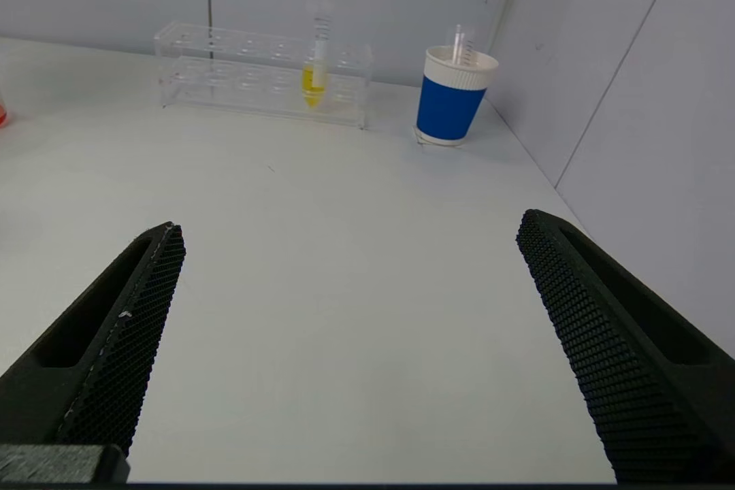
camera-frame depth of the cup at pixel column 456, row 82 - 45.5 cm
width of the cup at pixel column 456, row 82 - 6.3 cm
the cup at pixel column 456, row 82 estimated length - 9.0 cm
